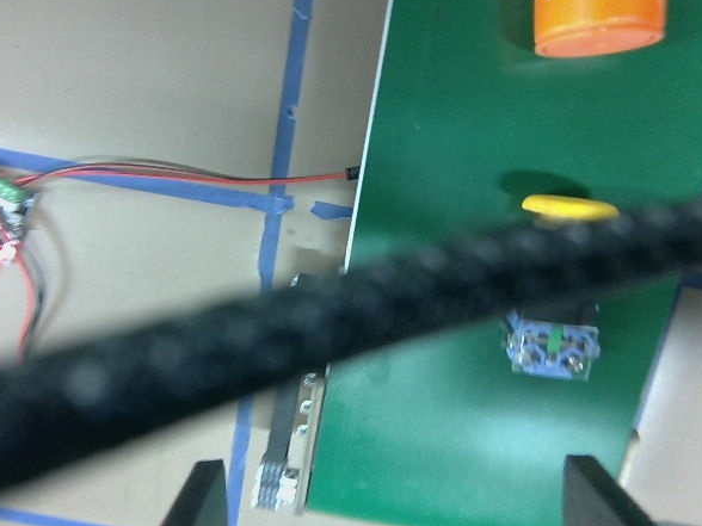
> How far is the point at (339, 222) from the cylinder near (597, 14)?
The distance is about 0.168 m.
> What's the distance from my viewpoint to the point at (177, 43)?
Roughly 0.309 m from the viewpoint.
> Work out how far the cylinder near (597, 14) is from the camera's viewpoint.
It's about 0.207 m away.
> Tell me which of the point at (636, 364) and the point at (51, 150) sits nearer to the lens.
The point at (636, 364) is closer.
